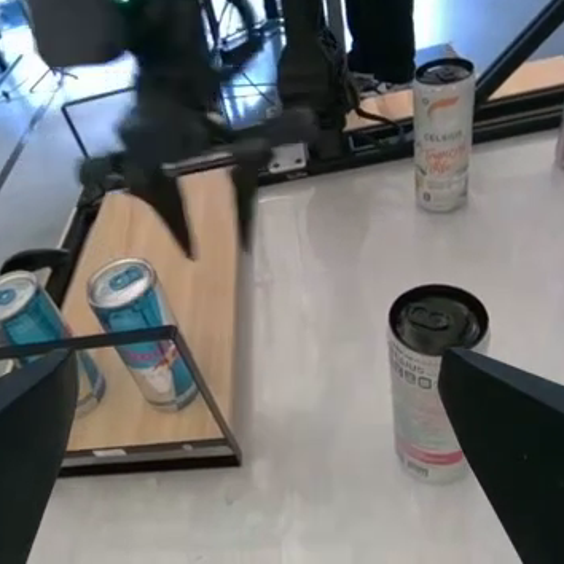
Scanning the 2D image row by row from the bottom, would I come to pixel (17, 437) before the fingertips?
Yes.
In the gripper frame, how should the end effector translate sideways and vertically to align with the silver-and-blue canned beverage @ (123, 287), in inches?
Left by 2.9 in / down by 2.9 in.
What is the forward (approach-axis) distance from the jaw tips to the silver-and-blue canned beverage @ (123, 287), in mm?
Approximately 247 mm.
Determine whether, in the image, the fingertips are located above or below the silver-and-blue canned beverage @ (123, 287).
Below.
